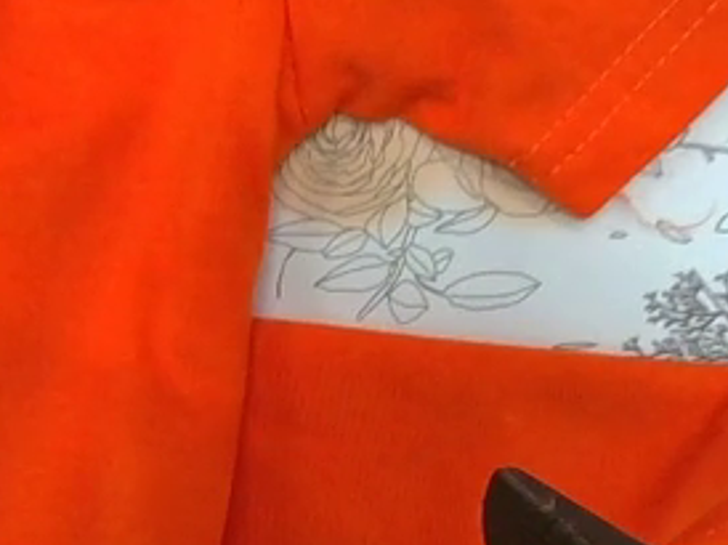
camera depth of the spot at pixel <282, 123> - 9.4 in.
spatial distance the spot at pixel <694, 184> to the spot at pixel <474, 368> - 2.4 in.
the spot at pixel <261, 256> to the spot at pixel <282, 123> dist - 1.2 in.
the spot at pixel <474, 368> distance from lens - 9.4 in.
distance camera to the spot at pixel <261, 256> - 9.7 in.
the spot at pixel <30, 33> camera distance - 9.4 in.
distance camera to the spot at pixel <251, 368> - 9.7 in.
